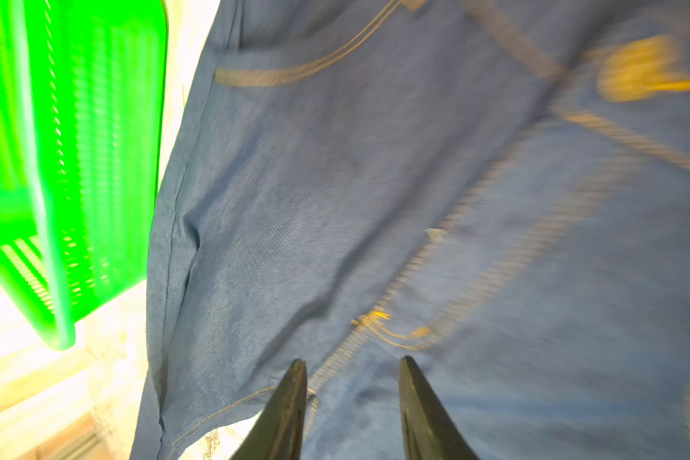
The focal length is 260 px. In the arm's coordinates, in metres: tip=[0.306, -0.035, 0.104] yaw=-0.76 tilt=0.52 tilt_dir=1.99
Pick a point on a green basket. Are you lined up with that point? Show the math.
Green basket: pixel (82, 51)
Where the gripper would land: (412, 270)
Offset right in the image ≈ -0.212 m
Offset up in the image ≈ 0.133 m
Image right, in the arm's axes = (cos(yaw), sin(yaw)) = (cos(-0.76), sin(-0.76)) = (0.725, -0.689)
Image up, in the arm's axes = (-sin(yaw), cos(yaw)) = (0.689, 0.725)
Move = offset right · image right + offset up · image up = -0.212 · (0.725, -0.689) + 0.133 · (0.689, 0.725) = (-0.062, 0.242) m
New position = tip + move = (0.306, -0.035) + (-0.062, 0.242) = (0.244, 0.207) m
Length of the move = √((-0.062)² + 0.242²) = 0.250 m
Lined up (within 0.02 m)? 0.250 ≥ 0.02, so no
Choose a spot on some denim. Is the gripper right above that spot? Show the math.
Denim: pixel (418, 197)
Where the gripper would land: (412, 270)
Offset right in the image ≈ 0.000 m
Offset up in the image ≈ 0.046 m
Image right, in the arm's axes = (cos(yaw), sin(yaw)) = (cos(-0.76), sin(-0.76)) = (0.725, -0.689)
Image up, in the arm's axes = (-sin(yaw), cos(yaw)) = (0.689, 0.725)
Move = offset right · image right + offset up · image up = 0.000 · (0.725, -0.689) + 0.046 · (0.689, 0.725) = (0.032, 0.033) m
New position = tip + move = (0.306, -0.035) + (0.032, 0.033) = (0.338, -0.002) m
Length of the move = √(0.032² + 0.033²) = 0.046 m
Lined up (within 0.02 m)? 0.046 ≥ 0.02, so no
